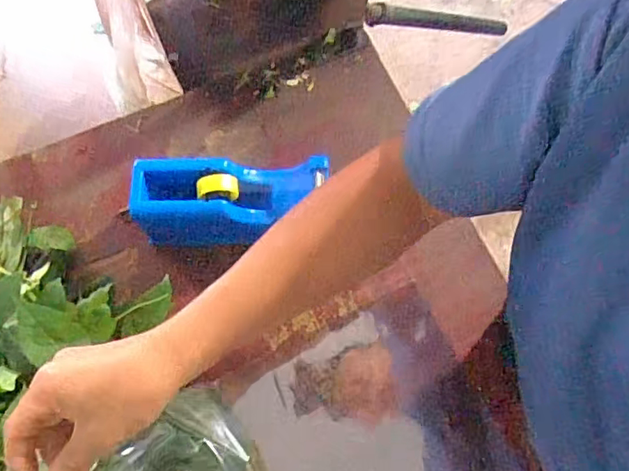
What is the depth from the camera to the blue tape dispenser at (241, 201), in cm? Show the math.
Edge pixels: (130, 183), (327, 179)
Physical span across the line of sight ≈ 20.4 cm
Span in the image = √((327 − 130)² + (183 − 179)²) = 197 px
Focal length ≈ 540 px
Depth = focal length × physical span ÷ span in the image = 540 × 20.4 ÷ 197 = 55.9 cm
